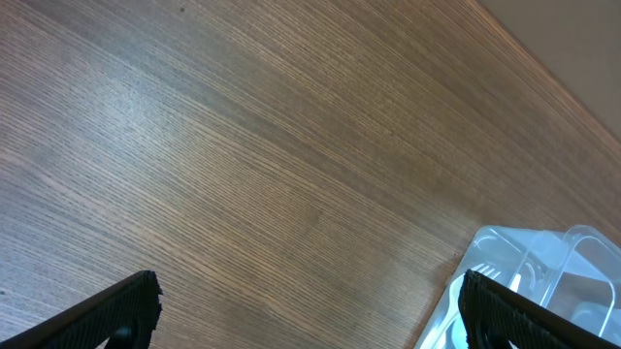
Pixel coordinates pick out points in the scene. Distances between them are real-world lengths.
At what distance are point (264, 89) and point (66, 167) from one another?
0.163 m

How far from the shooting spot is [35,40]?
0.753 ft

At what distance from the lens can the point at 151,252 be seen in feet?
0.813

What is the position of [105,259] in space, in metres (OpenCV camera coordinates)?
(-0.158, 0.064, 0.239)

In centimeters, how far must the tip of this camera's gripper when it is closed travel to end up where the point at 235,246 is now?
18.4

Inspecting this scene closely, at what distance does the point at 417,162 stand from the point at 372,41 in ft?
0.414

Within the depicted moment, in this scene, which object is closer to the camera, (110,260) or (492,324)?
(492,324)

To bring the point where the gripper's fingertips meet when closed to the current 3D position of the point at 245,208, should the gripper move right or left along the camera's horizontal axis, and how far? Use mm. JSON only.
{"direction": "left", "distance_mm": 55}

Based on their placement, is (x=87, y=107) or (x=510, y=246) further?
(x=510, y=246)

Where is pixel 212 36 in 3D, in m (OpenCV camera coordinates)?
(-0.084, -0.117, 0.263)

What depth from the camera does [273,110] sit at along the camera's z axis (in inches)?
10.86

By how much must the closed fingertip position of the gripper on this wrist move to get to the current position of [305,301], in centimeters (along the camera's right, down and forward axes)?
(-0.5, 7.9, 18.6)

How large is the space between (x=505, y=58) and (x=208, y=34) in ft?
1.022

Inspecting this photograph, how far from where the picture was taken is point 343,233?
0.292 metres

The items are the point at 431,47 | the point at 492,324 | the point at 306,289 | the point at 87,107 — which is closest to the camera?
the point at 492,324

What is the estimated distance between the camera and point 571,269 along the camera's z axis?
314mm

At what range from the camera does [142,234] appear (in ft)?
0.808

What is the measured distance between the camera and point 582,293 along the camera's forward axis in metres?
0.366

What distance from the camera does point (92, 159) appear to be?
238 mm

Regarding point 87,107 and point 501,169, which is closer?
point 87,107

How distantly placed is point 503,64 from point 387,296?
279 mm

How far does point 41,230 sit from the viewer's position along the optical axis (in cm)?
22.8

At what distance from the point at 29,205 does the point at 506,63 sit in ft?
1.514

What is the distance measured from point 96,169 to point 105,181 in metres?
0.011

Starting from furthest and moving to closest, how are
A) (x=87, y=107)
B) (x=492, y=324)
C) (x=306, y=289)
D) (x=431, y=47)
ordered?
(x=431, y=47), (x=306, y=289), (x=87, y=107), (x=492, y=324)

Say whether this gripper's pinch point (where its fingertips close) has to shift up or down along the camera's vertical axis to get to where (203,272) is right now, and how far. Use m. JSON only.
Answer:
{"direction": "down", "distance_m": 0.047}

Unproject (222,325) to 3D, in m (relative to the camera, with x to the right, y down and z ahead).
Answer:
(-0.075, 0.125, 0.262)
